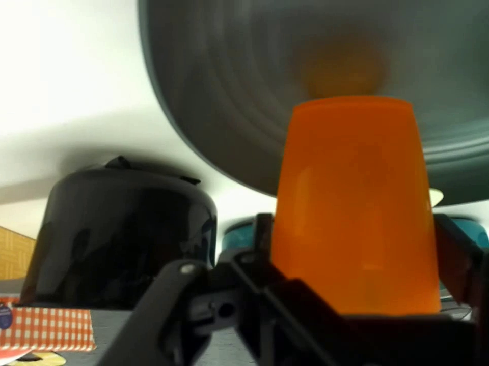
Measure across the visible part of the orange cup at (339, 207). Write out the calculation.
True size ≈ 5.9 cm
Edges: (276, 210), (430, 203)
Size in the image = √((430 − 276)² + (210 − 203)²) = 154 px
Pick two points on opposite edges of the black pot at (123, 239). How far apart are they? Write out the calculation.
True size ≈ 9.1 cm
Edges: (115, 309), (121, 156)
Size in the image = √((121 − 115)² + (309 − 156)²) = 153 px
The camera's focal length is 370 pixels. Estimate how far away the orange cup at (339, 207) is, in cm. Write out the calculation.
Depth = focal length × true size ÷ size in the image = 370 × 5.9 ÷ 154 = 14.2 cm
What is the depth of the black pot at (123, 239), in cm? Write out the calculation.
Depth = focal length × true size ÷ size in the image = 370 × 9.1 ÷ 153 = 22.0 cm
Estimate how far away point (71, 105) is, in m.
0.180
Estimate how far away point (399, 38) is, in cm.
14.9
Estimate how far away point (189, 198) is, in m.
0.235
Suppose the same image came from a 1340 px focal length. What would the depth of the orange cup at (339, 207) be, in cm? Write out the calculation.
Depth = focal length × true size ÷ size in the image = 1340 × 5.9 ÷ 154 = 51.3 cm
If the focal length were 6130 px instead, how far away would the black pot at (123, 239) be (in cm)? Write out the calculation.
Depth = focal length × true size ÷ size in the image = 6130 × 9.1 ÷ 153 = 364.6 cm
